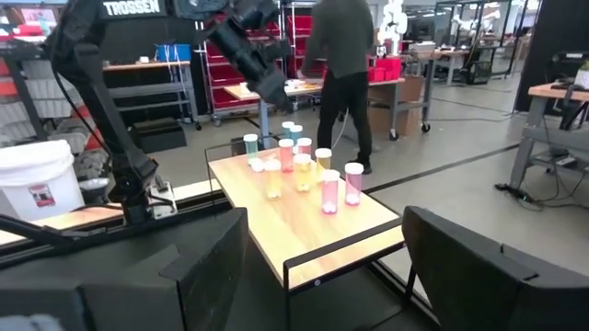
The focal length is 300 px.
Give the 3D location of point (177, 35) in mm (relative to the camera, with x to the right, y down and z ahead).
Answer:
(-1576, -1747, 3915)

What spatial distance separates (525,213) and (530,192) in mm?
370

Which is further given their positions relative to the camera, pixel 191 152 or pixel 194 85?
pixel 194 85

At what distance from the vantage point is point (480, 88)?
5.754m

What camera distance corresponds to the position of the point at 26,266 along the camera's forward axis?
1.835 feet

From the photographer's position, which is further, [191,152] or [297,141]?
[191,152]

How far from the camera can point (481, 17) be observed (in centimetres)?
509.0

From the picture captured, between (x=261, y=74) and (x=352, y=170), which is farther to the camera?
(x=261, y=74)

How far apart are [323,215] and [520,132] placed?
4256 millimetres

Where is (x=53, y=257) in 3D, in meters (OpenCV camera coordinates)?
(-0.475, 0.179, 0.576)

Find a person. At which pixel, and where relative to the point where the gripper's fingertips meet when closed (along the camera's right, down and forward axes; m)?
[341,63], offset (0.312, -0.741, 1.968)

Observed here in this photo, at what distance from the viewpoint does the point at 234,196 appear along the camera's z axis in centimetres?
49.5

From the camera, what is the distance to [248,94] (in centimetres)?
261.1

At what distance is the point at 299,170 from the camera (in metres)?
0.483

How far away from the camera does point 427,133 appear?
12.357 feet

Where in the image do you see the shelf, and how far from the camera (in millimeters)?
(304, 229), 401 millimeters

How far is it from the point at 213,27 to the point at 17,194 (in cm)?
221.7

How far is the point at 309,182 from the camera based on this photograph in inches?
19.75

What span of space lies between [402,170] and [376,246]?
2646mm
